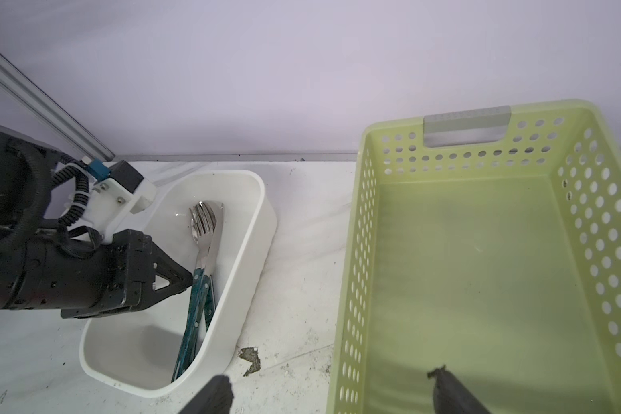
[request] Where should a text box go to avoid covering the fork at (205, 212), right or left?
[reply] right
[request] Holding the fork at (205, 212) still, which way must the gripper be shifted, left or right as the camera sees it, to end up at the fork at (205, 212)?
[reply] left
